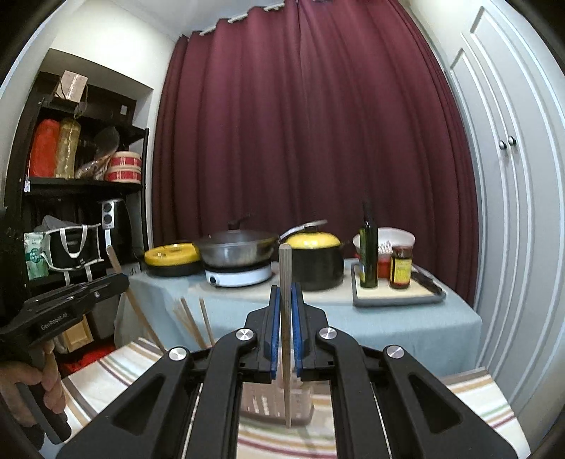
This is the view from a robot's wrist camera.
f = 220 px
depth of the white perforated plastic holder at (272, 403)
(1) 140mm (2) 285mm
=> (2)
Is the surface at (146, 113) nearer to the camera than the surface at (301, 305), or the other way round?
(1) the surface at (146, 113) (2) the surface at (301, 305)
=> (2)
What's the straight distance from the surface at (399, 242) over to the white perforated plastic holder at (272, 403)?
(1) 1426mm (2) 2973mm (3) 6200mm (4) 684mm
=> (4)
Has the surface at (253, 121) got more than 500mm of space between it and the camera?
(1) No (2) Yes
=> (2)
